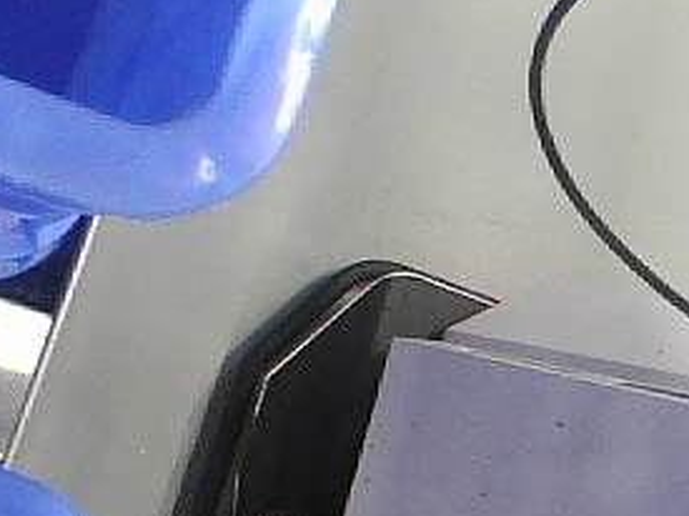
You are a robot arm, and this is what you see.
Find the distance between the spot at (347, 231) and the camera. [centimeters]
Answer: 102.7cm
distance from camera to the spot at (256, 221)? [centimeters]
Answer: 100.7cm
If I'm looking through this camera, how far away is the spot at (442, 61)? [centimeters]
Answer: 105.9cm
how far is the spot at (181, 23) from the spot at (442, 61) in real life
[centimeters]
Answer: 83.5cm
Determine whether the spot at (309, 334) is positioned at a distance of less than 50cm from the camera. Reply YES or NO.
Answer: NO
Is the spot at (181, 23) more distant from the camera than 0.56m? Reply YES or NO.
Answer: NO
